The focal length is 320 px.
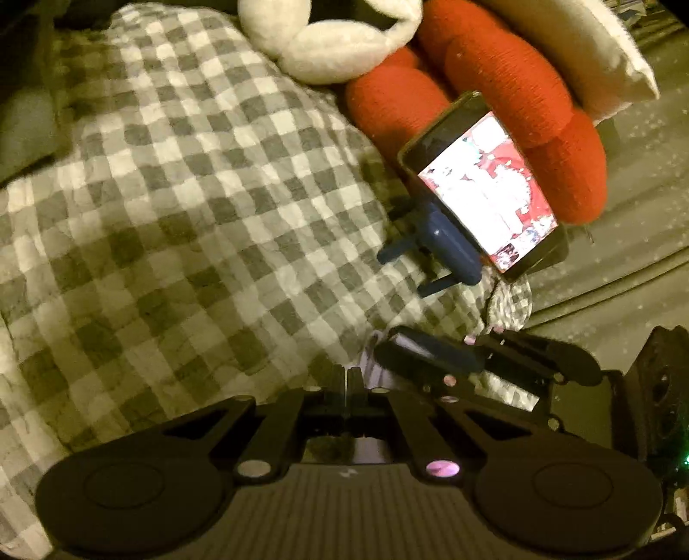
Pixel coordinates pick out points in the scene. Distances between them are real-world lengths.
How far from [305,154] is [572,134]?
26.0 centimetres

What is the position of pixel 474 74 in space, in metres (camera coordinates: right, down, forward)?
(0.117, -0.206, 0.225)

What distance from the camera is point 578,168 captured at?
24.4 centimetres

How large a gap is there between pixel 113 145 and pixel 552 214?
0.323 m

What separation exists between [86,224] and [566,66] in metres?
0.419

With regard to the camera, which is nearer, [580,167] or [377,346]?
[377,346]

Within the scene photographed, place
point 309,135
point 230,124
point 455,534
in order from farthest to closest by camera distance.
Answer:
point 309,135
point 230,124
point 455,534

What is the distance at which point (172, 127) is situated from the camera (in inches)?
6.12

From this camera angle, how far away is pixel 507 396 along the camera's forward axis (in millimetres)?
305

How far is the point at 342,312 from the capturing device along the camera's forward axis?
0.656 feet

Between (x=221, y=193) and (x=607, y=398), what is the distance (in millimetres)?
265

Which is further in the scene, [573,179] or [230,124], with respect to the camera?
[573,179]

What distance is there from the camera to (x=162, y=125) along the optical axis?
151 mm

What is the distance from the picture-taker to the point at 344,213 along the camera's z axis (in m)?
0.234

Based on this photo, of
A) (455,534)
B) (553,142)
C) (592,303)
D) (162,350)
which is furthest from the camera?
(592,303)

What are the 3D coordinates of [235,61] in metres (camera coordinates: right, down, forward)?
(-0.085, -0.179, 0.183)

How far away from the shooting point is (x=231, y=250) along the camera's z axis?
160 mm

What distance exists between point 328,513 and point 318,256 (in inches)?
6.61

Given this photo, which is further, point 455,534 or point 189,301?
point 189,301

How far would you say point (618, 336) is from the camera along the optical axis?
145.3 centimetres

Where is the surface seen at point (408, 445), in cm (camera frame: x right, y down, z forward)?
(1.5, 3.4, 6.9)

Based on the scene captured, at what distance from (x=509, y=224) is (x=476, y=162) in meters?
0.064

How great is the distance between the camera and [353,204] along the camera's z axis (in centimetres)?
24.0
